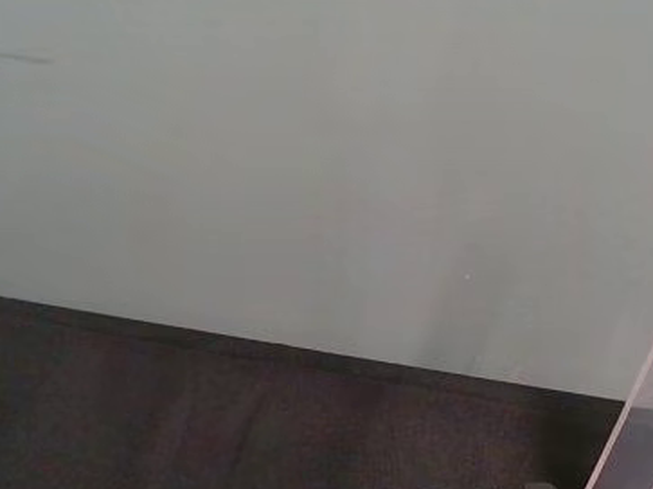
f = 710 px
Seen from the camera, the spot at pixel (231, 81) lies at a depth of 53.6 centimeters.
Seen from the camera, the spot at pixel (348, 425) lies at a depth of 26.0 centimeters.
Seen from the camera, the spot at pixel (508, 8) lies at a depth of 45.9 centimeters.
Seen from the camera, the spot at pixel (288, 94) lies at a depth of 53.4 centimeters.
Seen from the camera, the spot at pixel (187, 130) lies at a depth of 57.0 centimeters.
